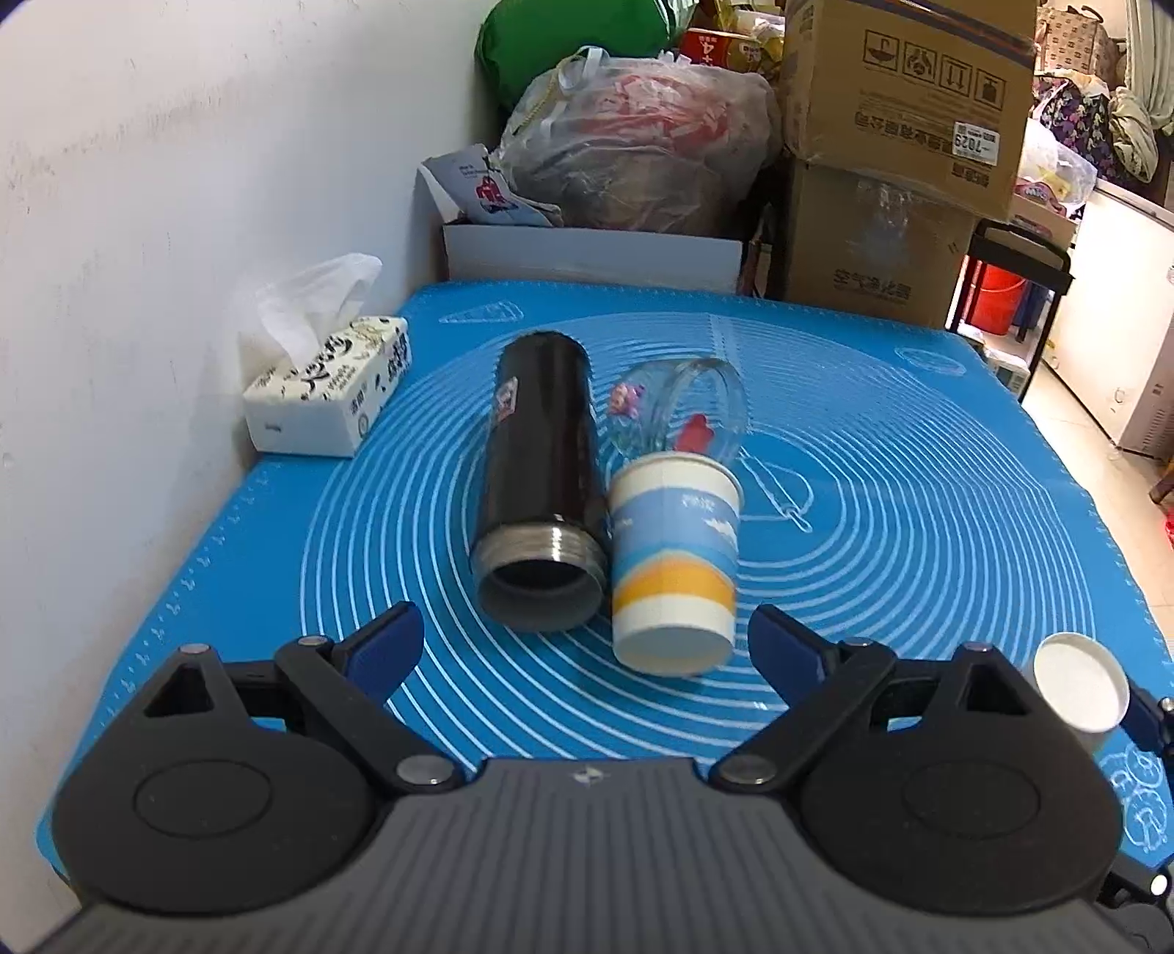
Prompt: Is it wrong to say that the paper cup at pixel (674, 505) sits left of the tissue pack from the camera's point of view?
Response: Yes

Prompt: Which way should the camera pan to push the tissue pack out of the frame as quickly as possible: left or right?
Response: Right

